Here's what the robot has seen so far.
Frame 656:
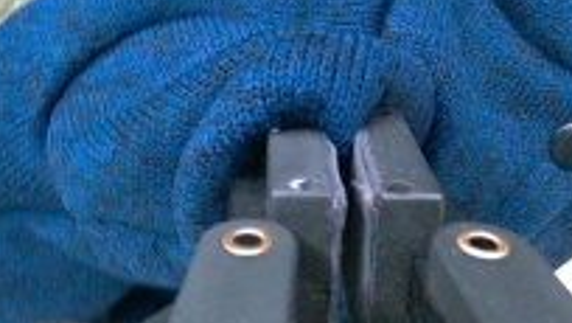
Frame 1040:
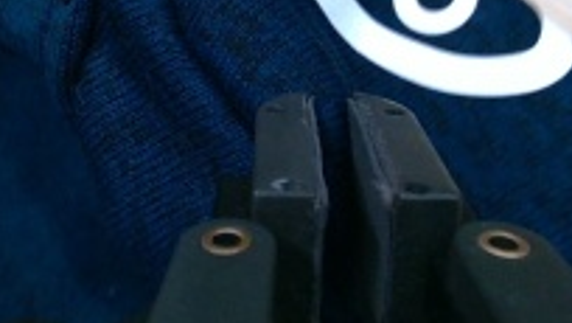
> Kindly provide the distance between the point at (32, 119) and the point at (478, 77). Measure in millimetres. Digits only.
126
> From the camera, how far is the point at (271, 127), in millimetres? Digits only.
89
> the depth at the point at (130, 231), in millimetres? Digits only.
101
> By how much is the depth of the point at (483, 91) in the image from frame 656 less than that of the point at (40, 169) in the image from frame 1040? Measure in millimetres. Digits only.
54
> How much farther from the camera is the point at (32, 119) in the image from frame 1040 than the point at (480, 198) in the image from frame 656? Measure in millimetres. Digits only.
55
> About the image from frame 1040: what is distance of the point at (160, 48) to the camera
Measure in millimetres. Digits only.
108
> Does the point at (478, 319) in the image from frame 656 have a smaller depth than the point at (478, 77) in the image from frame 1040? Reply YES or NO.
YES
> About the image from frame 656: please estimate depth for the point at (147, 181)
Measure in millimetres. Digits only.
108
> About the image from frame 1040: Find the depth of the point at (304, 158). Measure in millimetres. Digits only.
81
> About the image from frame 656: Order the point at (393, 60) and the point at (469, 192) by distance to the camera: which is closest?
point at (393, 60)
